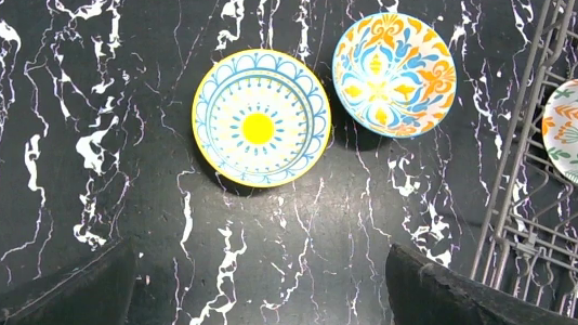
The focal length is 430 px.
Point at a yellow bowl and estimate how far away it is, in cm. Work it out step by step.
Pixel: (262, 119)
Edges: (230, 57), (292, 180)
Apparent size = √((292 − 230)² + (180 − 57)²) = 138 px
Actual size ≈ 12.1 cm
Distance = focal length × actual size / apparent size = 430 × 12.1 / 138 = 37.7 cm
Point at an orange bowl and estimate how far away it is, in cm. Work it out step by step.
Pixel: (393, 76)
Edges: (365, 17), (423, 133)
Apparent size = √((423 − 365)² + (133 − 17)²) = 130 px
Actual size ≈ 12.1 cm
Distance = focal length × actual size / apparent size = 430 × 12.1 / 130 = 40.0 cm
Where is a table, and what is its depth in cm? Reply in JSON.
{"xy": [56, 94], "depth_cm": 40.0}
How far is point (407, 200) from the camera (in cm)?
44.1
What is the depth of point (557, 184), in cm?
46.7
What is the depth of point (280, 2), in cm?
44.1
